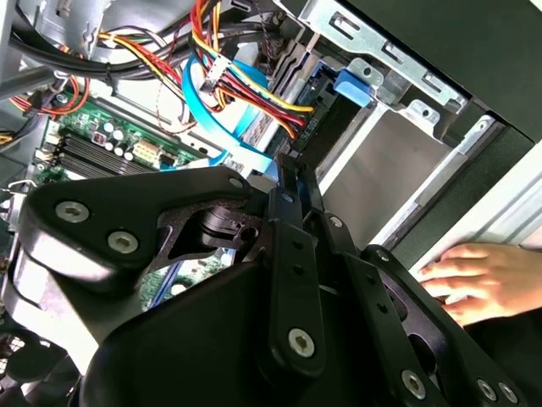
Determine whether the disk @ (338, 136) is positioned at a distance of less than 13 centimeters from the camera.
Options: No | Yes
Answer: No
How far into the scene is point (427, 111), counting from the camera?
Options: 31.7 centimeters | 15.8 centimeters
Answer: 15.8 centimeters
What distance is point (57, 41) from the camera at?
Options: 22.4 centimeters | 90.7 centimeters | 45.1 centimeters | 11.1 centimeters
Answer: 22.4 centimeters
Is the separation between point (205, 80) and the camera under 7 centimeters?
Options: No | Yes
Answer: No
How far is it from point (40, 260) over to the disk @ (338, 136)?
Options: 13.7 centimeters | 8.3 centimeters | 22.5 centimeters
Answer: 13.7 centimeters
